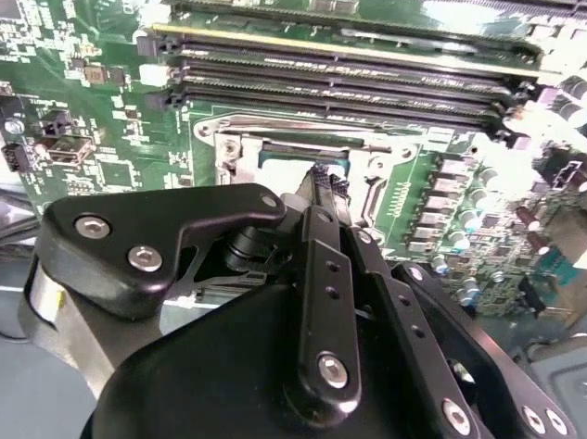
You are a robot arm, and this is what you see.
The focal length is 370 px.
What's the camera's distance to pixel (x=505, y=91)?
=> Somewhere near 14.8cm.
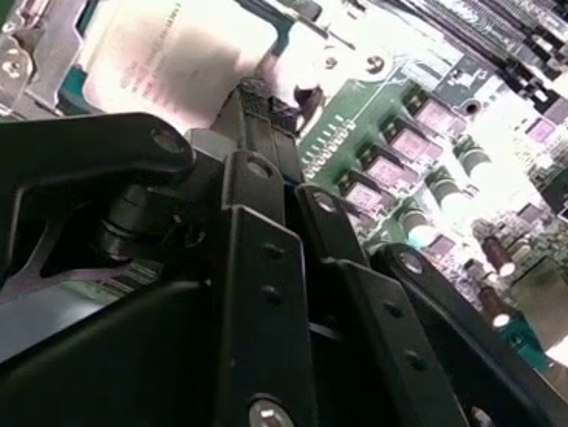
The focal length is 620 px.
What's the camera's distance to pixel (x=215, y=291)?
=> Somewhere near 8.2cm.
